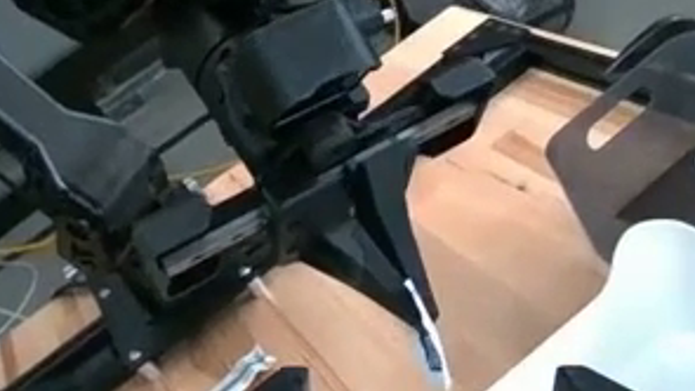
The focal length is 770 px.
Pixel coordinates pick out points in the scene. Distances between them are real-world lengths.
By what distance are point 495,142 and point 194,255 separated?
1.159 feet

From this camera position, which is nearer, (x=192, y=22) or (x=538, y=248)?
(x=192, y=22)

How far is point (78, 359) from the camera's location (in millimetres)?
619

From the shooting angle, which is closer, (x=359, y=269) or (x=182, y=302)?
(x=359, y=269)

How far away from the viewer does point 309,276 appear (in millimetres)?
597

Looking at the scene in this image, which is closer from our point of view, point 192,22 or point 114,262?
point 192,22

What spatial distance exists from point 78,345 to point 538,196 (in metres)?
0.39

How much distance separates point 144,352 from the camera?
58.9cm

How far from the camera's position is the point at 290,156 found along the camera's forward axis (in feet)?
1.11

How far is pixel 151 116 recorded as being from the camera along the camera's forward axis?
3207 mm

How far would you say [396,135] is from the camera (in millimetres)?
359

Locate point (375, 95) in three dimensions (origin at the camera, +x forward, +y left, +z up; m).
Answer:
(0.745, -0.028, 0.095)

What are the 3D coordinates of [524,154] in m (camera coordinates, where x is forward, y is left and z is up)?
(0.593, -0.137, 0.031)

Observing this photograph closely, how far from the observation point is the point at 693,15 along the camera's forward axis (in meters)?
2.10

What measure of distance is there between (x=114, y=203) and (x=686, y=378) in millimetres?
369

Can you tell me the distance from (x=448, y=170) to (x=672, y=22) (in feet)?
0.65

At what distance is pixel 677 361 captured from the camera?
395 millimetres

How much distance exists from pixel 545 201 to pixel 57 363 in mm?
414

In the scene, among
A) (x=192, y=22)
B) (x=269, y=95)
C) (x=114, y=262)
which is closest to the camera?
(x=269, y=95)

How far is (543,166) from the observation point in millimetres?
575

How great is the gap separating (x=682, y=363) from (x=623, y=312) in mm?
44

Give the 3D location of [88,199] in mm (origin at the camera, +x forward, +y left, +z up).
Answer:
(510, 171, -3)

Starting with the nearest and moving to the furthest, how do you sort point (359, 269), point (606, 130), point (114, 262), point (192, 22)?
point (359, 269) → point (192, 22) → point (606, 130) → point (114, 262)
